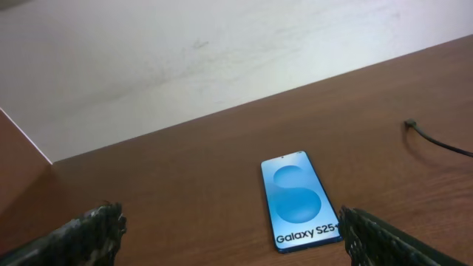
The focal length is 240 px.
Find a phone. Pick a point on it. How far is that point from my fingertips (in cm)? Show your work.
Where the fingertips would meet: pixel (234, 218), depth ≈ 9.5 cm
Phone: pixel (303, 216), depth ≈ 28.8 cm
Forward = object depth - fingertip depth = 28.8 - 9.5 = 19.3 cm
Right of the fingertips ≈ 8.1 cm
Down from the fingertips ≈ 6.6 cm
Distance = √(forward² + right² + down²) = √(19.3² + 8.1² + 6.6²) = 21.9 cm
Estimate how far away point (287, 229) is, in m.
0.28
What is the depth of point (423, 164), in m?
0.30
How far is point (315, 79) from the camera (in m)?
0.61
